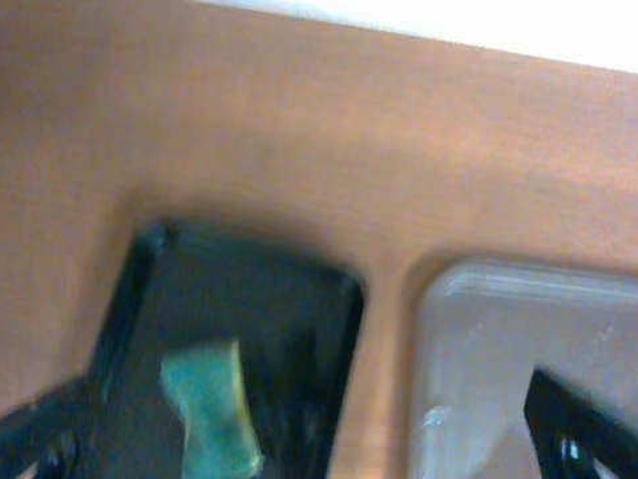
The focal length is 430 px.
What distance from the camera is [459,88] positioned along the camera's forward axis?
0.469m

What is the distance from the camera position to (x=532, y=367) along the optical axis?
0.379 metres

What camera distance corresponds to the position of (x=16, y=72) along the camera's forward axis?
1.496ft

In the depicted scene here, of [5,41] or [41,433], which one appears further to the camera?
[5,41]

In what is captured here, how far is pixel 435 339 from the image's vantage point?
1.260ft

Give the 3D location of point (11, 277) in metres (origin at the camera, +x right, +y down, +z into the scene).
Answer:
(-0.280, 0.035, 0.388)

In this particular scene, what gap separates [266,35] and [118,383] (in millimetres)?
387

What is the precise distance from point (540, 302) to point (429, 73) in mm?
266

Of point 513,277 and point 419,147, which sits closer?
point 513,277

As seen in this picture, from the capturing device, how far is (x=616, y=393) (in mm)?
375

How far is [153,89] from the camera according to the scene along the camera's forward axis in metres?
0.455

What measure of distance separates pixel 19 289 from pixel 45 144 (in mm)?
148

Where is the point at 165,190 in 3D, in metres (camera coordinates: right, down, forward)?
(-0.150, -0.047, 0.420)

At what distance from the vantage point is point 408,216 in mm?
420

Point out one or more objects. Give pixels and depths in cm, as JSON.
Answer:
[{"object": "black tray", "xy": [290, 305], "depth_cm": 38.7}, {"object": "sponge", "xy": [212, 406], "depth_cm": 34.9}]

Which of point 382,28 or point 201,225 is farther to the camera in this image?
point 382,28

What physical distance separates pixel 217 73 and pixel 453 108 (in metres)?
0.257

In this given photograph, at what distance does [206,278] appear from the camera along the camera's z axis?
0.392 metres
